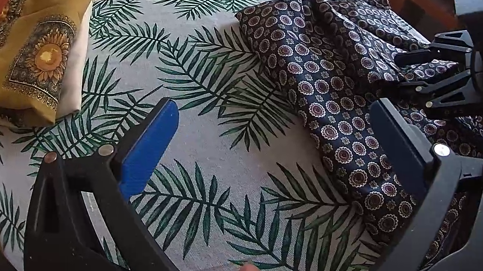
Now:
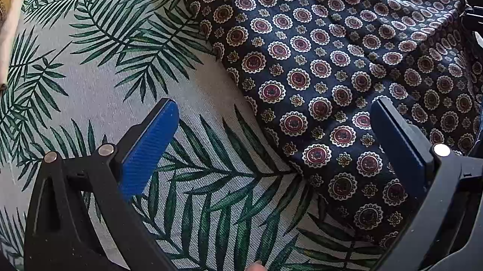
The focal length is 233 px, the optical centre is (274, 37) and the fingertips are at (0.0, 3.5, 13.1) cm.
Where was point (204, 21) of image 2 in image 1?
[291, 90]
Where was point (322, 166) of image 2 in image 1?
[376, 209]
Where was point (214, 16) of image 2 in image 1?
[299, 87]
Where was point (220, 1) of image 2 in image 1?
[303, 78]
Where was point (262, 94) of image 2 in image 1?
[337, 155]
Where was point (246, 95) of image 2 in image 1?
[325, 156]
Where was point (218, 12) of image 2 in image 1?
[303, 85]
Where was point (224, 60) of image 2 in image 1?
[307, 126]
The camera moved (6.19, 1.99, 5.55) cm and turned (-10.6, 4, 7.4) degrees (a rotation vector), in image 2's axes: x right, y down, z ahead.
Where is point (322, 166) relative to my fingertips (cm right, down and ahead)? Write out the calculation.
In image 1: (376, 209)
Lens distortion: too large to triangulate
Estimated depth ≈ 10.8 cm
Right of the camera ≈ 2.5 cm
Down from the camera ≈ 6.8 cm
From the fingertips = (right, down, depth) − fingertips = (2.5, 6.8, 10.8) − (0.0, 3.5, 13.1) = (2.5, 3.3, -2.3) cm
If I closed now, would that point be between the fingertips? no
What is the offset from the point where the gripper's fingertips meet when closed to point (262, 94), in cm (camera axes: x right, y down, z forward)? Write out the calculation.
In image 1: (337, 155)
Lens distortion: too large to triangulate
Estimated depth ≈ 13.6 cm
Right of the camera = (x − centre x) × depth / focal length = (262 − 274) × 13.6 / 233 = -0.7 cm
Down from the camera = (y − centre y) × depth / focal length = (94 − 37) × 13.6 / 233 = 3.3 cm
From the fingertips = (right, down, depth) − fingertips = (-0.7, 3.3, 13.6) − (0.0, 3.5, 13.1) = (-0.7, -0.2, 0.5) cm
If I closed now, would that point be between the fingertips? maybe
